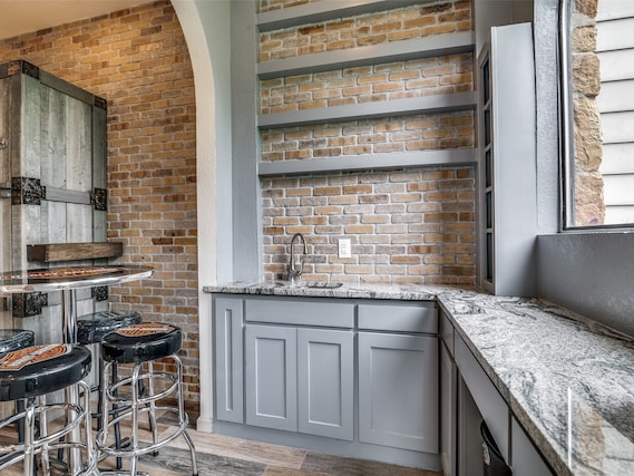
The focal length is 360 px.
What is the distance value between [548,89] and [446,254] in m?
1.08

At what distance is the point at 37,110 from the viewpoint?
2.50 metres

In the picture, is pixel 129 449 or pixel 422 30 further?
pixel 422 30

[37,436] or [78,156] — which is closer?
[37,436]

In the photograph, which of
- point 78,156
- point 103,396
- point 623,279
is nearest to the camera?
point 623,279

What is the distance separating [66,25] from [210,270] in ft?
8.72

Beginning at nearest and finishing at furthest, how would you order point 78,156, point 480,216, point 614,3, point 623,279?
point 623,279
point 614,3
point 480,216
point 78,156

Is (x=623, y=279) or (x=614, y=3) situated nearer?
(x=623, y=279)

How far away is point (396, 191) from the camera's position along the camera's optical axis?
2511mm

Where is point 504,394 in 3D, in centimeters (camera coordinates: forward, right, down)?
(82, 42, 35)

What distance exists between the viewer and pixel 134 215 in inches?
117

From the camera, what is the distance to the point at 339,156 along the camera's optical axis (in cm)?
254

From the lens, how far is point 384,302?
2.05 metres

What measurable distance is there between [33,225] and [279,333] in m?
1.87

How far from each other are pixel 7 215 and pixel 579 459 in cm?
317

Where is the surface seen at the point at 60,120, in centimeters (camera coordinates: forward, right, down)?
(267, -192, -88)

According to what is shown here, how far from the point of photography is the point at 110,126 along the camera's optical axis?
305cm

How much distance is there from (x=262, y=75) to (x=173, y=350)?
6.56ft

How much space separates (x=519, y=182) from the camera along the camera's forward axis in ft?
6.34

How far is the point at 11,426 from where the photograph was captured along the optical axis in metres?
2.43

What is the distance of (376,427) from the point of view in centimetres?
207

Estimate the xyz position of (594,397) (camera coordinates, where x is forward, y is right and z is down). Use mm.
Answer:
(758, 566, 325)

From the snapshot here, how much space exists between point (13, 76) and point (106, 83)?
2.43ft
